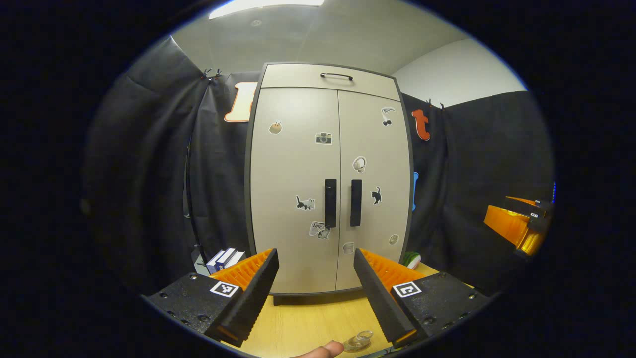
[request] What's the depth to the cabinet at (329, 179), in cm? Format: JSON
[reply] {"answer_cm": 41.5}
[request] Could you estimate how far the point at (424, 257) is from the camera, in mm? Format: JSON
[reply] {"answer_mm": 906}
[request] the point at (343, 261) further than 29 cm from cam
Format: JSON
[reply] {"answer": true}
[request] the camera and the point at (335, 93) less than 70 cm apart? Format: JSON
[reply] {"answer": true}
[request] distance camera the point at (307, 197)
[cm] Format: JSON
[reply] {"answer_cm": 40.9}
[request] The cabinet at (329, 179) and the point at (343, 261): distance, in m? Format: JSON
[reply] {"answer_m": 0.286}
